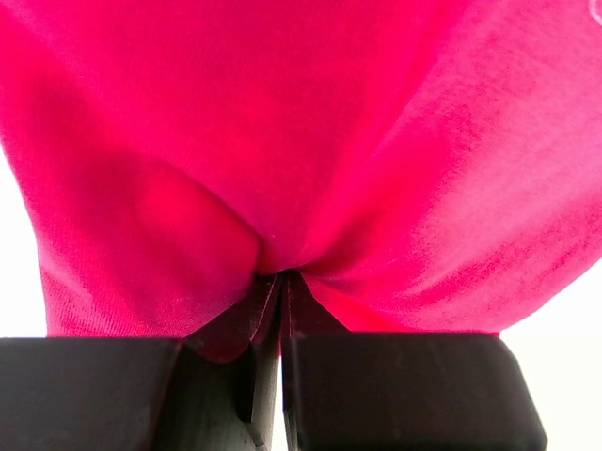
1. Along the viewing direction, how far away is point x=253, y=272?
The camera is 13.4 cm from point x=253, y=272.
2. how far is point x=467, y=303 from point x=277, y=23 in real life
It comes to 12.8 cm.
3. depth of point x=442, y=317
Around 15.6 cm.
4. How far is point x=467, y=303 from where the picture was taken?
It's roughly 15.3 cm from the lens.
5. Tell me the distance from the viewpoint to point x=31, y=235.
Its depth is about 13.2 cm.
